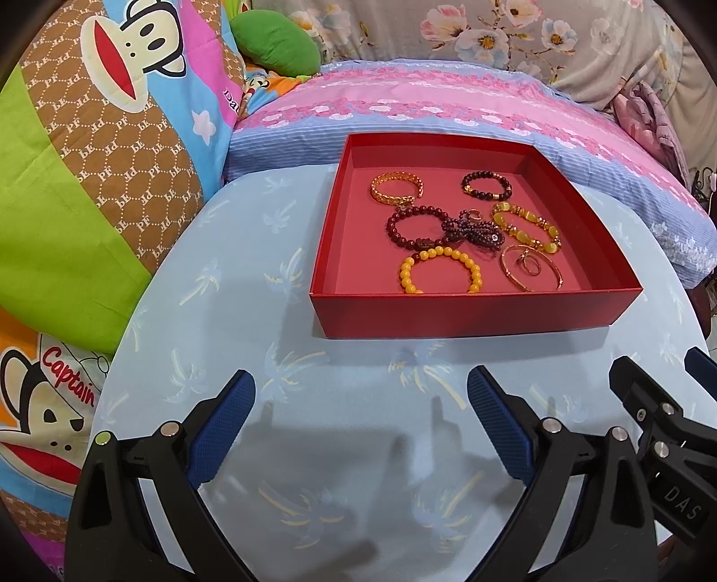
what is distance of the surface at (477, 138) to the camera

It's about 27.3 centimeters away.

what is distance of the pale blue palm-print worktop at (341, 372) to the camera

It's about 16.8 centimeters away.

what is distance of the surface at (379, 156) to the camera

It's about 30.6 centimeters away.

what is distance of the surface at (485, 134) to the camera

It's about 32.3 centimeters away.

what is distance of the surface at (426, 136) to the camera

It's about 28.2 centimeters away.

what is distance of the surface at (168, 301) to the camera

It's about 21.5 centimeters away.

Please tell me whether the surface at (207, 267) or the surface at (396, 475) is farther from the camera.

That's the surface at (207, 267).

